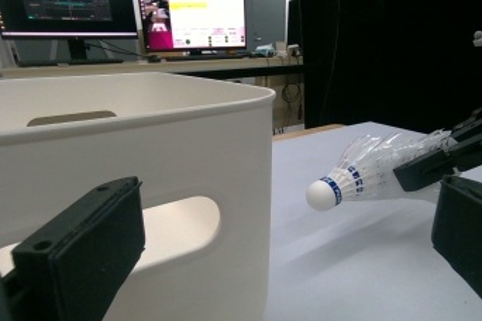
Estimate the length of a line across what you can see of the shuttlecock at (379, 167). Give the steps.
Physical size ≈ 5.7 cm
Endpoints: (377, 137), (382, 199)
Size in pixels = sqrt((382 - 377)^2 + (199 - 137)^2) = 62 px
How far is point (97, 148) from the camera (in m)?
0.104
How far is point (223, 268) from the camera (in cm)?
15.4
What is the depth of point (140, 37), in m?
1.698
